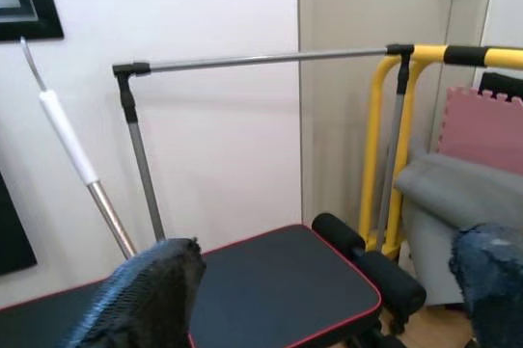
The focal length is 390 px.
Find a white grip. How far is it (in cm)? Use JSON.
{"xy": [50, 103], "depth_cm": 56.5}
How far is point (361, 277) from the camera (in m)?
0.685
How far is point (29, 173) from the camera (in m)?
0.856
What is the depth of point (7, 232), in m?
0.837
